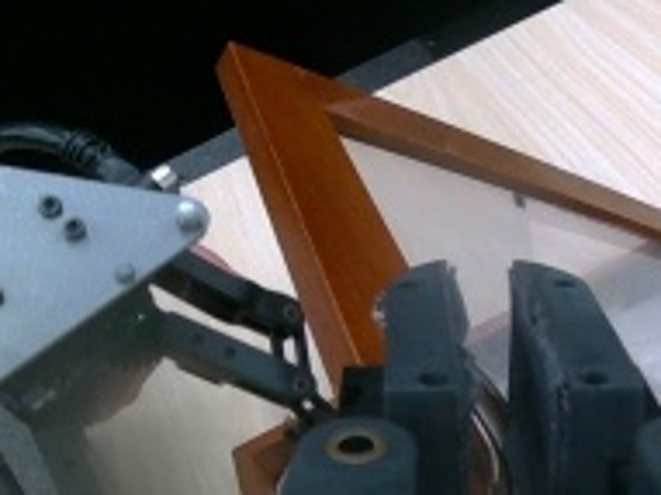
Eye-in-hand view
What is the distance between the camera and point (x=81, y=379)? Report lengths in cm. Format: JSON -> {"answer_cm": 20.8}
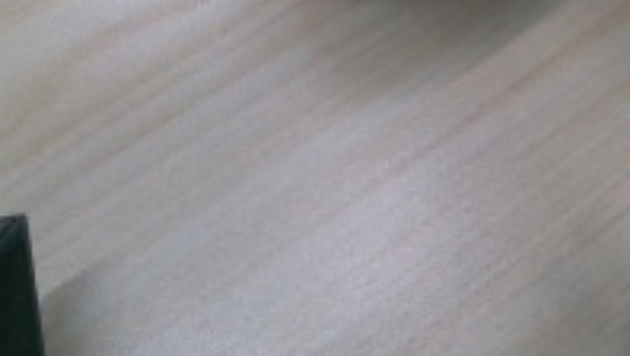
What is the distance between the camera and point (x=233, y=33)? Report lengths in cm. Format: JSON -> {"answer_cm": 13.1}
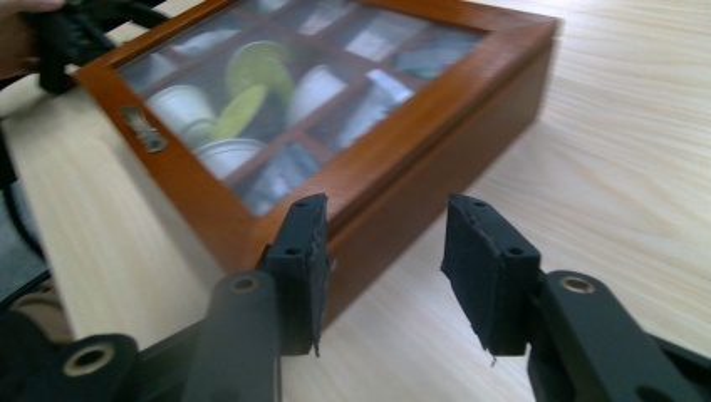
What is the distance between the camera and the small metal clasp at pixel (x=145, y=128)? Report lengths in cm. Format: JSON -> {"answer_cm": 20.3}
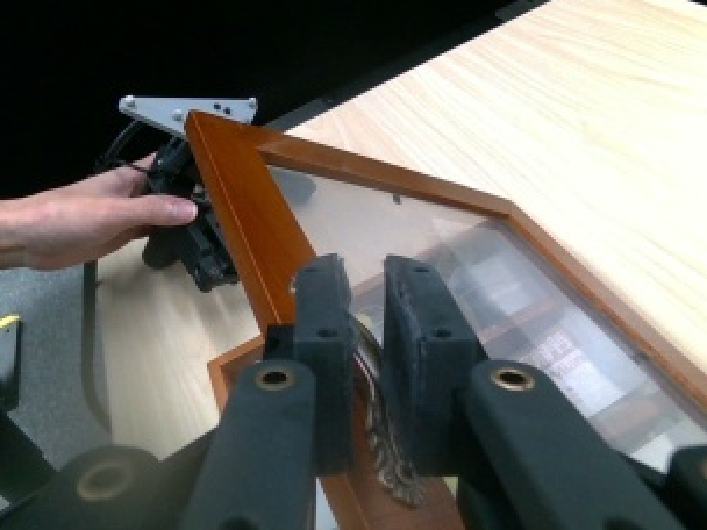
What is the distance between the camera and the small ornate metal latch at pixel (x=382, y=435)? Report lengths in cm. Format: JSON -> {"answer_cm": 9.7}
